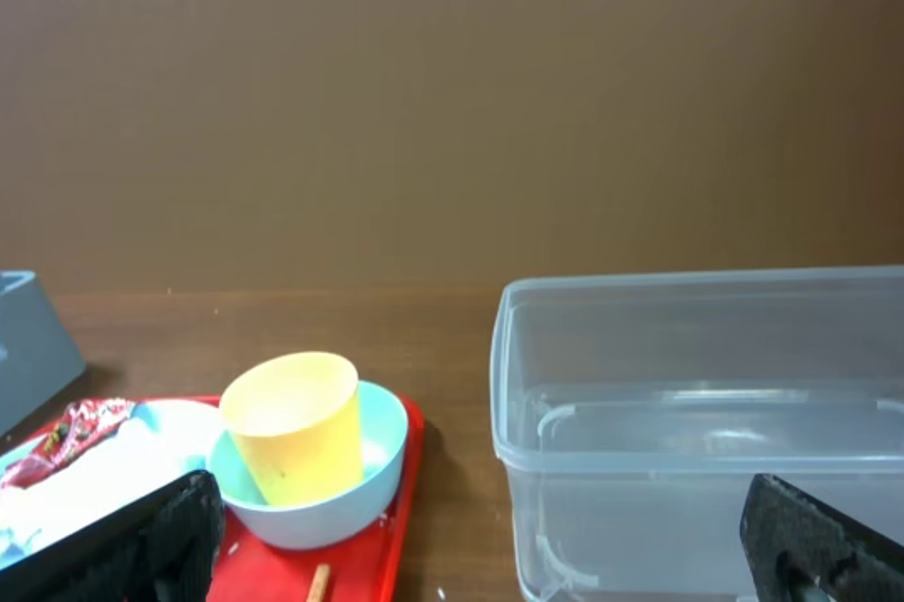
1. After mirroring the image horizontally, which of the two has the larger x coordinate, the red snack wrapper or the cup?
The red snack wrapper
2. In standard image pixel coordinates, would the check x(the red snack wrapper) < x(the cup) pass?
Yes
